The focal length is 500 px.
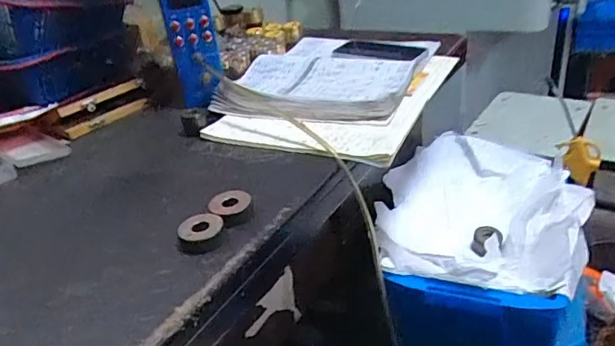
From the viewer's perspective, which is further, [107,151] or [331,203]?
[107,151]

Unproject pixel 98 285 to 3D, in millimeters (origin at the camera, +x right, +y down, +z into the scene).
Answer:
(-176, 95, 423)

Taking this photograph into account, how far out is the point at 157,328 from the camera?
1.208ft

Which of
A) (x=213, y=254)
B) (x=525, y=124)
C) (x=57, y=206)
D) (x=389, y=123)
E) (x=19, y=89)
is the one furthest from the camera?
(x=525, y=124)

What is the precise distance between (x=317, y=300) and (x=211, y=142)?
25.5 cm

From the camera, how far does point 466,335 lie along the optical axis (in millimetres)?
683

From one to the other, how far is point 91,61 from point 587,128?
1113mm

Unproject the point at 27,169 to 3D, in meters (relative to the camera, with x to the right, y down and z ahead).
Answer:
(-0.340, -0.004, 0.611)

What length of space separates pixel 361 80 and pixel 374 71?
39 mm

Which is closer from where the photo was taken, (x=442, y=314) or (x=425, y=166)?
(x=442, y=314)

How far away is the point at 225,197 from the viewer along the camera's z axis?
1.580ft

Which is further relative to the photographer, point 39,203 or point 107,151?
point 107,151

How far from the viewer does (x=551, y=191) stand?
75.1 centimetres

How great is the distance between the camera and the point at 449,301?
0.655 metres

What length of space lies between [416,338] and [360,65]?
390 mm

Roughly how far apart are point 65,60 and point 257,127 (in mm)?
395

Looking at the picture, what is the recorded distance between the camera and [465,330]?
0.680 metres

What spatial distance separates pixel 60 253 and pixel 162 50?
0.594 metres

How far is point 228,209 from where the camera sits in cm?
46.8

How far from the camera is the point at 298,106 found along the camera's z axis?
2.202 feet

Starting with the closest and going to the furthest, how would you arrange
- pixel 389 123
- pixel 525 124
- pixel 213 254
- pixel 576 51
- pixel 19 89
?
pixel 213 254 < pixel 389 123 < pixel 19 89 < pixel 525 124 < pixel 576 51

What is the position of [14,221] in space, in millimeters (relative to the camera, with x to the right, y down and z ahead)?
(-306, 51, 525)

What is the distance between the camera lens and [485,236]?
75.3 cm
